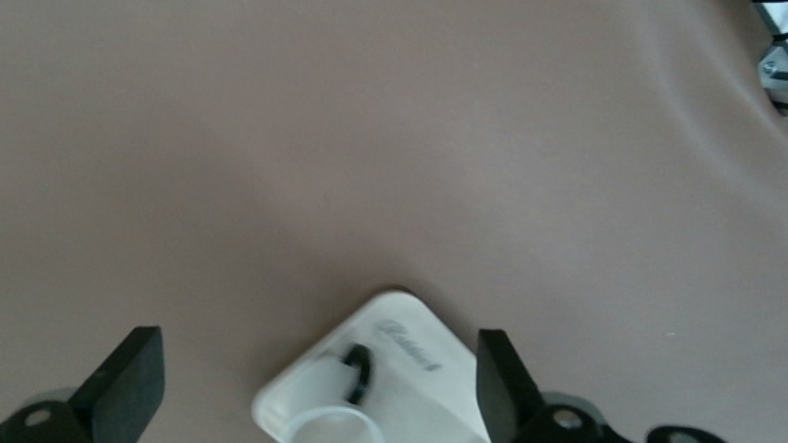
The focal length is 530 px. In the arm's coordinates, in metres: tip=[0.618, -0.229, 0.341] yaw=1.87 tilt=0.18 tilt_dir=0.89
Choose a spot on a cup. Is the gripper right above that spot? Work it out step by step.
Cup: at (331, 442)
Spot straight below the gripper: (304, 136)
Error right in the picture: about 0.015 m
Error up in the picture: about -0.308 m
Picture right, in the arm's axes = (cos(yaw), sin(yaw)) = (cos(1.87), sin(1.87)) = (-0.295, 0.956)
Picture up, in the arm's axes = (-sin(yaw), cos(yaw)) = (-0.956, -0.295)
Move = error right * picture right + error up * picture up = 0.015 * (-0.295, 0.956) + (-0.308) * (-0.956, -0.295) = (0.290, 0.105) m
New position = tip + move = (0.618, -0.229) + (0.290, 0.105) = (0.908, -0.124) m
Distance to move = sqrt(0.290^2 + 0.105^2) = 0.308 m
Lined up (within 0.02 m)? 0.308 >= 0.02, so no
